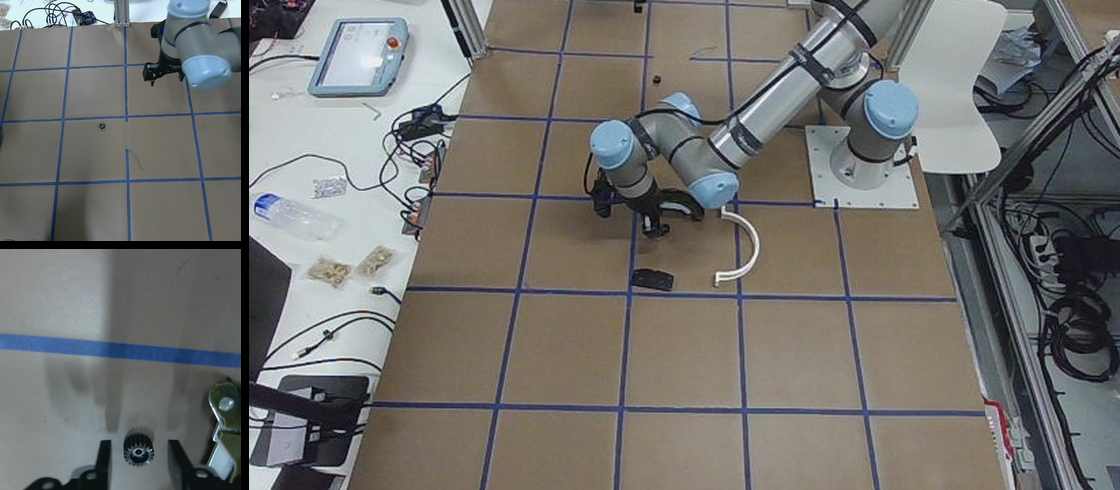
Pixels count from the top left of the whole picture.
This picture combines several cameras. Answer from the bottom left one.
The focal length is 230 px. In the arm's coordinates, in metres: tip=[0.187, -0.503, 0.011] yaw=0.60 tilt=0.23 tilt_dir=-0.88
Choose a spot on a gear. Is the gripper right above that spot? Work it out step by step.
Gear: at (139, 453)
Where the gripper would land: (138, 448)
Error right in the picture: about 0.000 m
Error up in the picture: about -0.006 m
Picture right, in the arm's axes = (cos(yaw), sin(yaw)) = (cos(0.60), sin(0.60)) = (0.825, 0.565)
Picture up, in the arm's axes = (-sin(yaw), cos(yaw)) = (-0.565, 0.825)
Move = error right * picture right + error up * picture up = 0.000 * (0.825, 0.565) + (-0.006) * (-0.565, 0.825) = (0.003, -0.005) m
New position = tip + move = (0.187, -0.503) + (0.003, -0.005) = (0.190, -0.508) m
Distance to move = sqrt(0.003^2 + (-0.005)^2) = 0.006 m
Lined up (within 0.02 m)? 0.006 < 0.02, so yes
